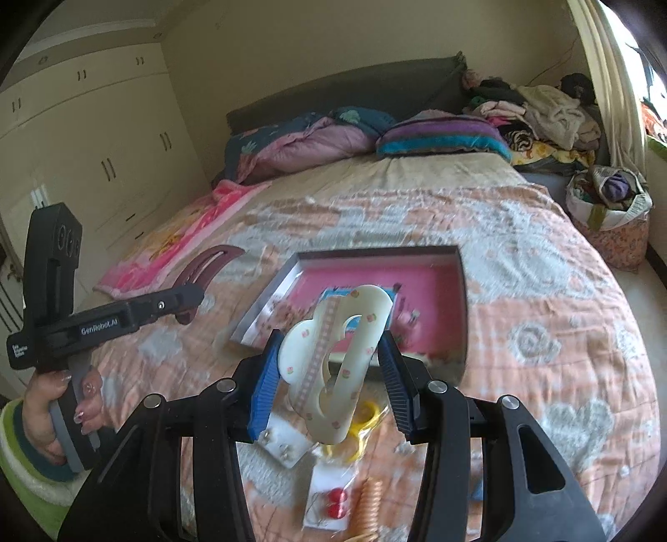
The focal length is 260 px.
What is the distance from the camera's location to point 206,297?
0.513 metres

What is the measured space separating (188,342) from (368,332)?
41.2 centimetres

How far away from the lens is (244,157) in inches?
50.56

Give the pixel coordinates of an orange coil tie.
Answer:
(369, 496)

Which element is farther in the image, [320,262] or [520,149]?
[520,149]

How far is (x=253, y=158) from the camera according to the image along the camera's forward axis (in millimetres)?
1264

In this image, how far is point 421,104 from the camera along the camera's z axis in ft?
4.901

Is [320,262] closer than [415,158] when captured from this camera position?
Yes

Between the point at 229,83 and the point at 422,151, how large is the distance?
2149mm

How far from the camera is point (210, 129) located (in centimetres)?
223.6

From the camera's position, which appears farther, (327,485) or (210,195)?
(210,195)

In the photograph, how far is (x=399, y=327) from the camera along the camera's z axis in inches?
11.19

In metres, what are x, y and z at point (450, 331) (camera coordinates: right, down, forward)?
(0.148, 0.072, 0.289)

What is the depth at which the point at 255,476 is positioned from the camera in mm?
204

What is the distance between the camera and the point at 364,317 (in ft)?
0.405

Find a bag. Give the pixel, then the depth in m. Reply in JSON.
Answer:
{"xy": [367, 417], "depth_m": 0.225}

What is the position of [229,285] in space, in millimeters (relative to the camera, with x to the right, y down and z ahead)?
(-223, 26, 529)

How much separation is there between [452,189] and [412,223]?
0.198 metres

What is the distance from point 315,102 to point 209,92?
1.290 metres
